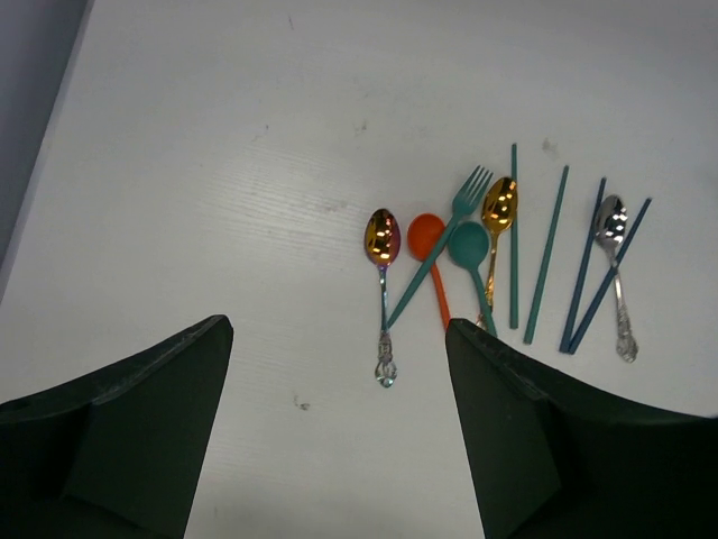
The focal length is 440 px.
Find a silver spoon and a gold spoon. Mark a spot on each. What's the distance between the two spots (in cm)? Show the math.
Silver spoon: at (611, 221), depth: about 42.4 cm
Gold spoon: at (502, 197), depth: about 41.6 cm
Gap across the image: about 11.3 cm
Depth gap = 42.4 - 41.6 = 0.8 cm
Distance = sqrt(gap across the image^2 + depth gap^2) = sqrt(11.3^2 + 0.8^2) = 11.3 cm
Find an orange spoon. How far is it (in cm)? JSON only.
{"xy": [427, 227], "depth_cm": 41.0}
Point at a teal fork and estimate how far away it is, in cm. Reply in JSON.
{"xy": [469, 195], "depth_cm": 42.9}
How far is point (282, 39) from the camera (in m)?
0.439
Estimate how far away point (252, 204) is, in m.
0.414
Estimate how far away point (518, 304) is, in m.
0.425
